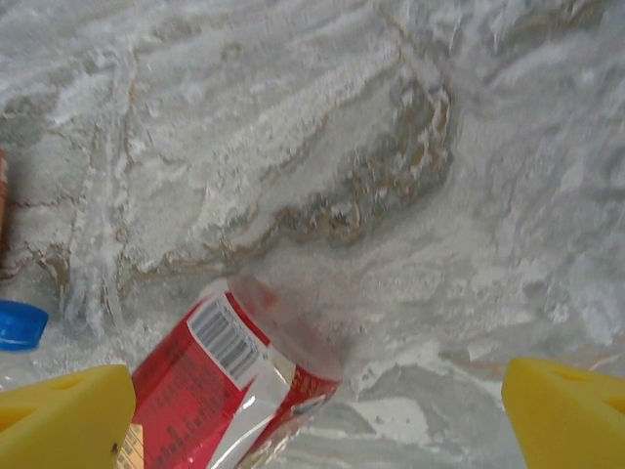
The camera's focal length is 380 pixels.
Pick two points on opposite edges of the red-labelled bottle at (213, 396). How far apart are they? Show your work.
Real span ≈ 6.1 cm
Endpoints: (157, 345), (275, 451)
Span in pixels = √((275 - 157)² + (451 - 345)²) = 159 px
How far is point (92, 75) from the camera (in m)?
0.273
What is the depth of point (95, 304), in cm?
23.0
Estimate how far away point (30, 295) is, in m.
0.243
